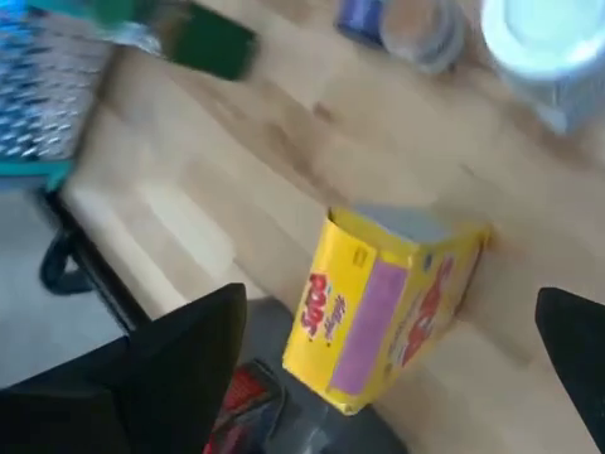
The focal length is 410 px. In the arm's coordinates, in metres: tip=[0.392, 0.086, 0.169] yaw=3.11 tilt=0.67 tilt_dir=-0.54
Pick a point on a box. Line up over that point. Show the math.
Box: at (383, 303)
Spot straight below the gripper: (528, 252)
Error right in the picture ≈ -0.024 m
Error up in the picture ≈ -0.009 m
Picture right, in the arm's axes = (cos(yaw), sin(yaw)) = (cos(3.11), sin(3.11)) = (-1.000, 0.032)
Picture up, in the arm's axes = (-sin(yaw), cos(yaw)) = (-0.032, -1.000)
Move = error right × picture right + error up × picture up = -0.024 × (-1.000, 0.032) + (-0.009) × (-0.032, -1.000) = (0.024, 0.008) m
Goal = tip + move = (0.392, 0.086) + (0.024, 0.008) = (0.416, 0.094) m
Length of the move = √(0.024² + 0.008²) = 0.025 m
Already lined up (within 0.02 m)? 0.025 ≥ 0.02, so no
